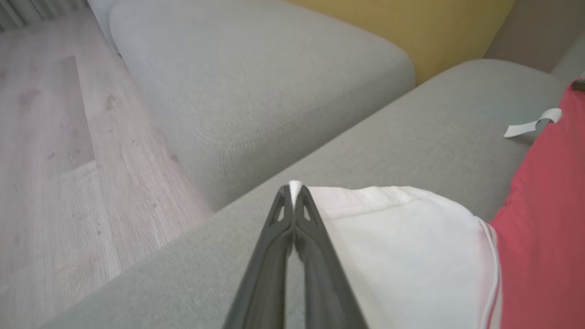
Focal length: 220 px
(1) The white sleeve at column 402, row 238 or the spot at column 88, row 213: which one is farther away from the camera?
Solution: I'd go with the spot at column 88, row 213.
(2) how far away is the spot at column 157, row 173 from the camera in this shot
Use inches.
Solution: That's 30.0 in.
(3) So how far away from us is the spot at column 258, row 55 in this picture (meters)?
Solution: Roughly 0.456 m from the viewpoint.
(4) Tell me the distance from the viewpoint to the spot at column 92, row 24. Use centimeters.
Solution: That's 182.8 cm.
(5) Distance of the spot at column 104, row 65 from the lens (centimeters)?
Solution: Looks like 130.4 cm.
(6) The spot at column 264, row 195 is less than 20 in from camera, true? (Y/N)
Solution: Y
